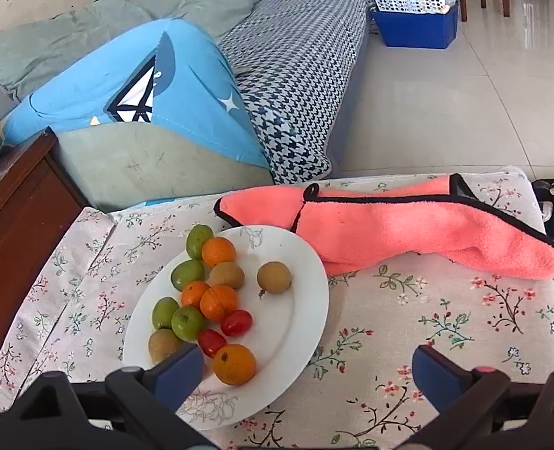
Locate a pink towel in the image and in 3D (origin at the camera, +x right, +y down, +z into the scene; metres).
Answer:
(409, 229), at (0.103, 0.002, 0.267)

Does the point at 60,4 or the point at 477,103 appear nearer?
the point at 60,4

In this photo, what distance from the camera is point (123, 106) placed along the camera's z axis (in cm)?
40.6

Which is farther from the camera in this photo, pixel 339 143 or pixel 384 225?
pixel 339 143

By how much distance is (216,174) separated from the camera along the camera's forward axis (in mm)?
458

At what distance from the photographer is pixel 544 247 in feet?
0.694

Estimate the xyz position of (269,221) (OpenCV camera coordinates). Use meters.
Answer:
(-0.008, -0.003, 0.363)

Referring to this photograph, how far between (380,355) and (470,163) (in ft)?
2.513

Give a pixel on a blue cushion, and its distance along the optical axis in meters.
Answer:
[158, 94], 0.387 meters

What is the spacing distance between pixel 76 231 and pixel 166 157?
18.4 centimetres

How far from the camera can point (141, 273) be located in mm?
408

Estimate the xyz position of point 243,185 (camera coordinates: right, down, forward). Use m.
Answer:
(-0.044, -0.051, 0.468)

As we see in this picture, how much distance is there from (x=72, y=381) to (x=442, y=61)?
5.255 feet

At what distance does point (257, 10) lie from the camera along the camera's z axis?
50.57 inches

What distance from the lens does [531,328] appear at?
0.209 metres

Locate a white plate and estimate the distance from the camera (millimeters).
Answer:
[298,321], 267 millimeters

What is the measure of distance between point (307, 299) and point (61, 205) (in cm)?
43.9

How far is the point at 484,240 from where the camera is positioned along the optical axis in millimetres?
236

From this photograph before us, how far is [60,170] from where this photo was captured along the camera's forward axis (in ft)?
1.655

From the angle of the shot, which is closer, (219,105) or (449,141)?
(219,105)
